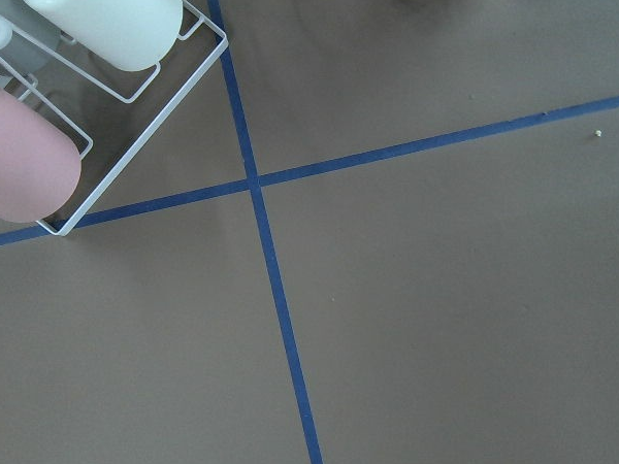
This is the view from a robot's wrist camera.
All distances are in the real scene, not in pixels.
distance between pixel <534, 426> and pixel <135, 437>: 0.339 m.
Distance (pixel <491, 157>, pixel <67, 90>): 0.376 m.
depth reading for pixel <511, 356>: 0.413 m.
pixel <88, 136> distance from viewpoint: 0.397 m.
viewer distance to pixel <67, 90>: 0.418 m.
